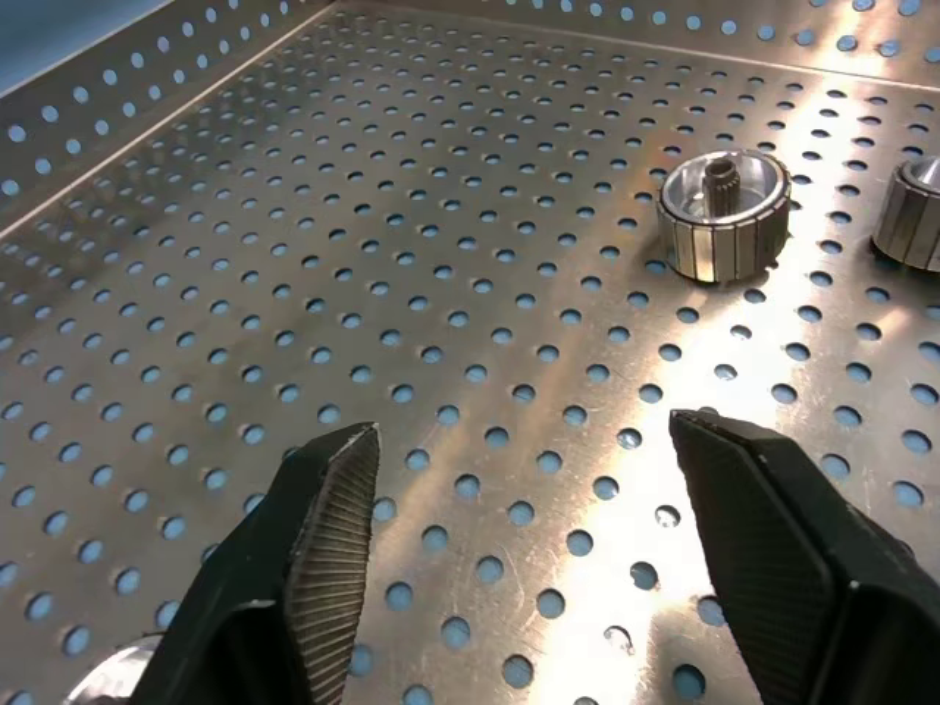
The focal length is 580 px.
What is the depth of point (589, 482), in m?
0.171
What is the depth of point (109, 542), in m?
0.183
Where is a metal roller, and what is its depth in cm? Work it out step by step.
Position in the image: (726, 241)
Edge pixels: (658, 215), (787, 215)
Size in the image = 787 - 658 = 129 px
True size: about 4.1 cm
Depth = focal length * true size / size in the image = 580 * 4.1 / 129 = 18.4 cm
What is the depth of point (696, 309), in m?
0.203
